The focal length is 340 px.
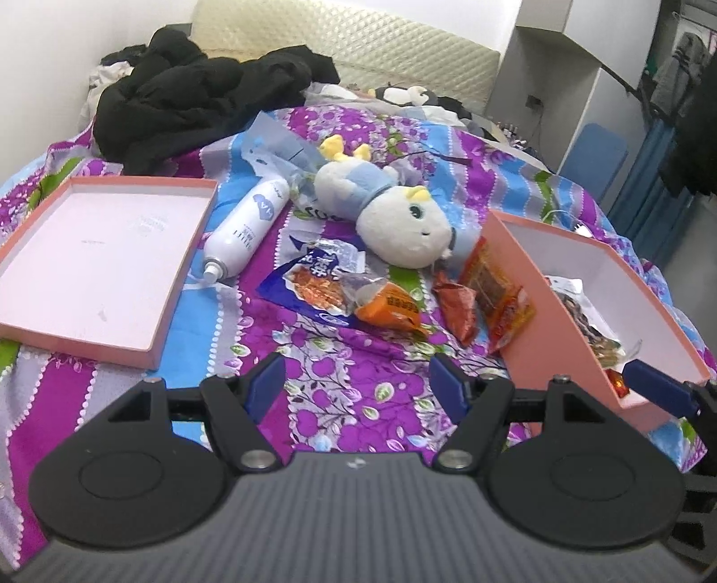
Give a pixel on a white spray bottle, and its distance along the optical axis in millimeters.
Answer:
[244,229], 392 millimeters

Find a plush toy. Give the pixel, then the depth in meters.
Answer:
(390,211), 0.438 meters

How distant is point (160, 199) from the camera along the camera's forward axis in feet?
1.570

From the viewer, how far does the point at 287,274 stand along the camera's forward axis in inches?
15.20

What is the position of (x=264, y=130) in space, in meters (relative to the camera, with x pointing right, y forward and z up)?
(-0.155, 0.501, 0.251)

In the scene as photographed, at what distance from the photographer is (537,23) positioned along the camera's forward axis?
1.283 meters

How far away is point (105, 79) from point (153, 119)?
1.246m

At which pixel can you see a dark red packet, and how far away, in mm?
[457,305], 423 mm

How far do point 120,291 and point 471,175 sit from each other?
28.64 inches

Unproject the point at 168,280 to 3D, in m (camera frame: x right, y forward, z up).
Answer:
(-0.226, 0.357, 0.002)

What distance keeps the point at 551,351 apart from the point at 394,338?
6.88 inches

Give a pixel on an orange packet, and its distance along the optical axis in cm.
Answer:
[390,307], 35.3 cm

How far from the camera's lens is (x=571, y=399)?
0.080 meters

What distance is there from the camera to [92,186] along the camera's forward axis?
0.449m

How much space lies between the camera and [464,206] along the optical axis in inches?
28.64

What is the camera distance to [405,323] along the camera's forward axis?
36.4 centimetres

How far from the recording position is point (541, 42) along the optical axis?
5.015 feet

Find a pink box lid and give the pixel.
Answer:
[90,251]

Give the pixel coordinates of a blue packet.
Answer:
(309, 287)

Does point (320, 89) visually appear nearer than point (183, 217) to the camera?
No

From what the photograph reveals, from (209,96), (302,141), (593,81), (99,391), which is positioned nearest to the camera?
(99,391)

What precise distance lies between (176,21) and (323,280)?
6.746 ft

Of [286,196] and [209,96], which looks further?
[209,96]
